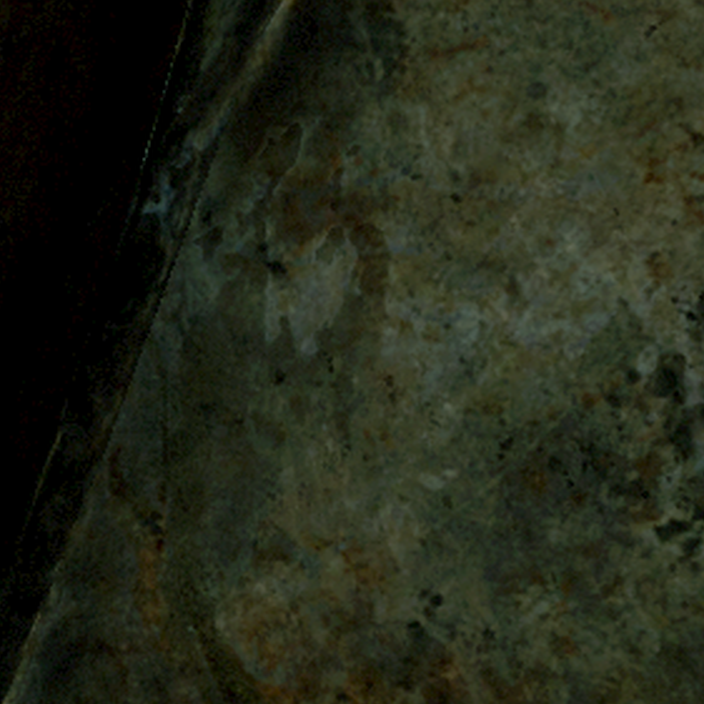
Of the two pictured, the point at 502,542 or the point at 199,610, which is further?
the point at 199,610

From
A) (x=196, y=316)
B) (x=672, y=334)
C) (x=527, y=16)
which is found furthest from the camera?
(x=196, y=316)

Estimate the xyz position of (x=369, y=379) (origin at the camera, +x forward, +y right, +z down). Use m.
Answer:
(1.05, 0.02, 0.04)

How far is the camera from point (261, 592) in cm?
106

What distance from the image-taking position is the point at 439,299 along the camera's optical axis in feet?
3.40

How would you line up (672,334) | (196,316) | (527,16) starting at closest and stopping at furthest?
1. (672,334)
2. (527,16)
3. (196,316)

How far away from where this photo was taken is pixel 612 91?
1009mm

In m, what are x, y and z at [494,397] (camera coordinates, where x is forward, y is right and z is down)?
(1.01, 0.18, 0.06)

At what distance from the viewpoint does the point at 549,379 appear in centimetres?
100

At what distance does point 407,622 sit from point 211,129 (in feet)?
2.35

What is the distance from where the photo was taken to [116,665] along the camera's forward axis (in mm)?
1098

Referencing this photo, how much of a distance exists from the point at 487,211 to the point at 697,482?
0.41 meters

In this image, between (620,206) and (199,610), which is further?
(199,610)

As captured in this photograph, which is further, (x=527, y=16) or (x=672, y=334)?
(x=527, y=16)

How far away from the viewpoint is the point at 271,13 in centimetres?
109

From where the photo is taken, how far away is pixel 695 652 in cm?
95

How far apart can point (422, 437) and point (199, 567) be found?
363mm

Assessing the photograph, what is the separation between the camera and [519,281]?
1.01 m

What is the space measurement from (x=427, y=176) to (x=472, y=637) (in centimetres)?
59

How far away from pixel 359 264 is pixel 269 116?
24 centimetres

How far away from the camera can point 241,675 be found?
3.47ft

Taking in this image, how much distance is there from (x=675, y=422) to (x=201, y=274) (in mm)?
641

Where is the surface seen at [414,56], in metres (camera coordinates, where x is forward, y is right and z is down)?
(1.06, 0.08, -0.37)
